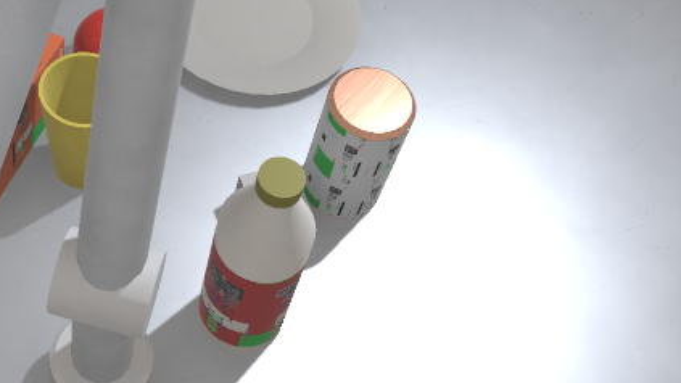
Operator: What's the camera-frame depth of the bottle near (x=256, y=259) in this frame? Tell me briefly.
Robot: 756mm.
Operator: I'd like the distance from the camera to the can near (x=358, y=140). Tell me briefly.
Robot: 859mm or so.
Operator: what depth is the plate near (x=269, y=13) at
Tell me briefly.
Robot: Roughly 1047mm from the viewpoint.
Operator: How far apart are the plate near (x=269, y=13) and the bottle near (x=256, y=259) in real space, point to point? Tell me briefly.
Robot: Just about 355mm.
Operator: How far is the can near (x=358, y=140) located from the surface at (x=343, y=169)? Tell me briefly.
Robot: They're about 41mm apart.
